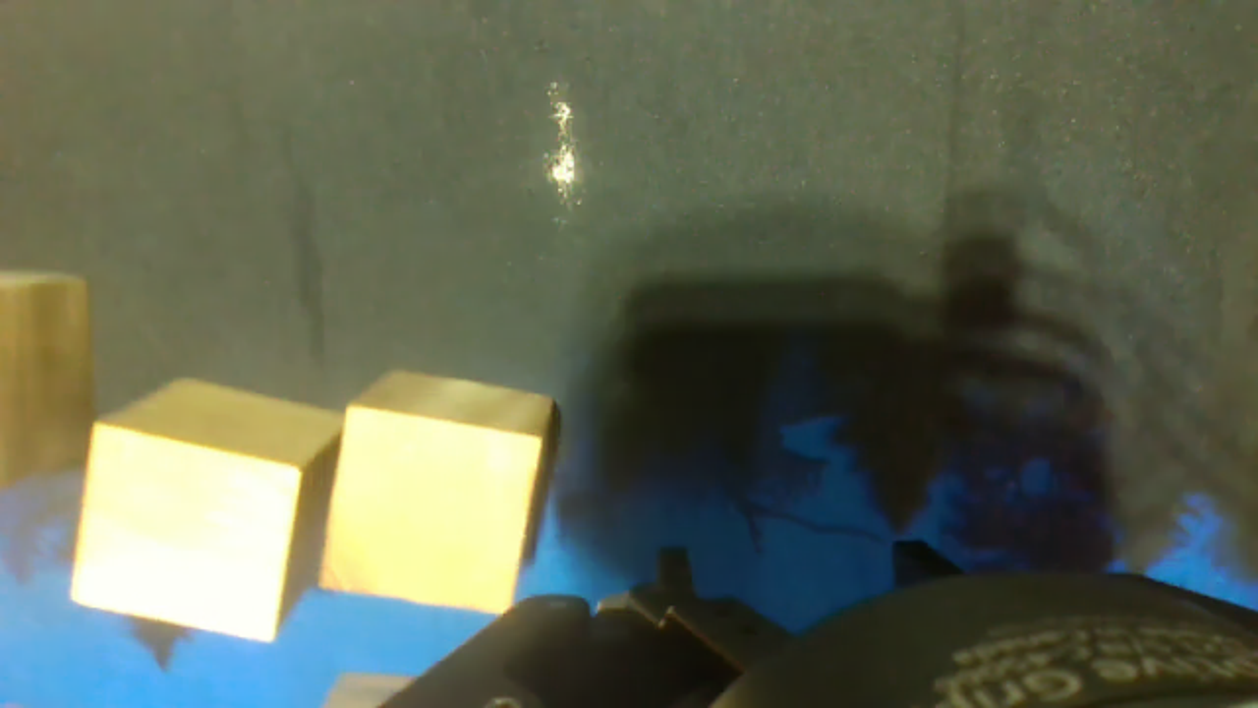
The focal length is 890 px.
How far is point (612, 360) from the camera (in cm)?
32.6
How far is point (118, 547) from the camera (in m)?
0.266
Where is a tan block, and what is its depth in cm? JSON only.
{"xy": [46, 317], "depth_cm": 28.7}
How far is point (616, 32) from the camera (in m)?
0.308
